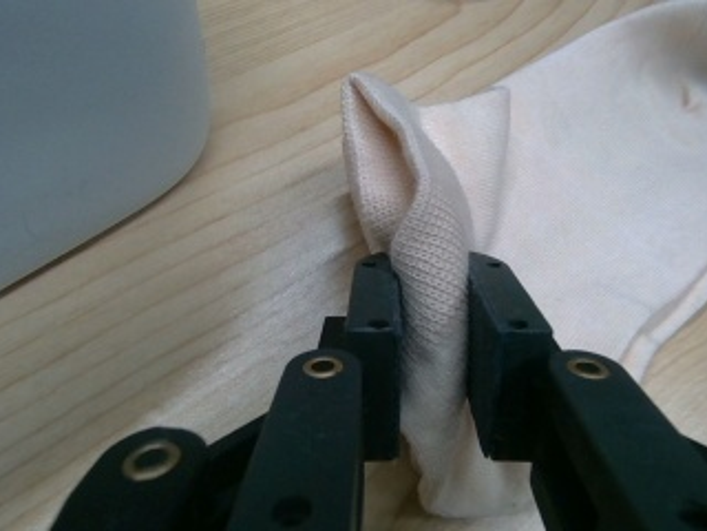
Prompt: How far back from the lens is the surface at column 686, row 98 (centimeters)?
Response: Depth: 15.4 cm.

Prompt: What's the depth to the surface at column 305, row 259 (centimeters)?
Response: Roughly 12.3 cm from the viewpoint.

Prompt: Range to the surface at column 215, row 266 (centimeters)?
Response: 12.0 cm.

Prompt: Where along the depth axis is the surface at column 666, row 403, counting from the camera (centimeters)?
Response: Maybe 11.1 cm.

Prompt: Would the surface at column 248, row 82 be more than 8 cm from the camera in this shot?
Response: Yes

